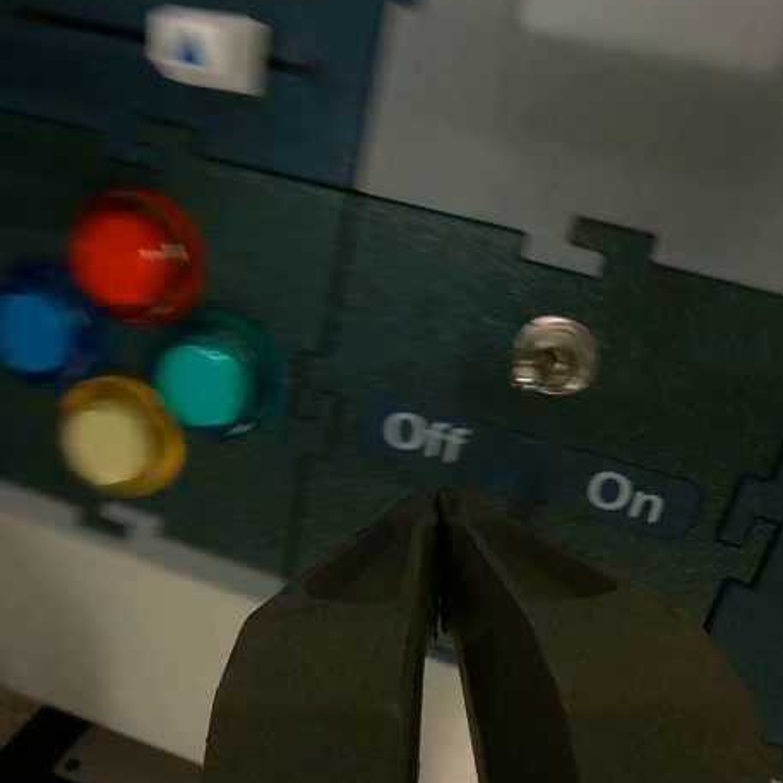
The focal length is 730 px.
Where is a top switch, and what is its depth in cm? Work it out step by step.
Position in the image: (208, 47)
Edge pixels: (148, 41), (268, 57)
Span in the image = √((268 - 148)² + (57 - 41)²) = 121 px
True span ≈ 2.5 cm
Distance from the camera = focal length · true span / span in the image = 730 · 2.5 / 121 = 15.1 cm
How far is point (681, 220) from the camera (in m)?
0.142
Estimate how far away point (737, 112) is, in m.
0.134
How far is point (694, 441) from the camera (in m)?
0.154
